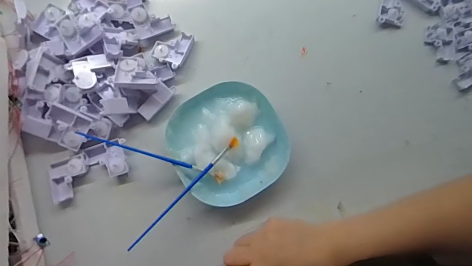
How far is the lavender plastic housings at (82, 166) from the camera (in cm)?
37.4
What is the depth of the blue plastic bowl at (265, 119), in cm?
38.2
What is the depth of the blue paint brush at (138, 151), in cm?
35.4
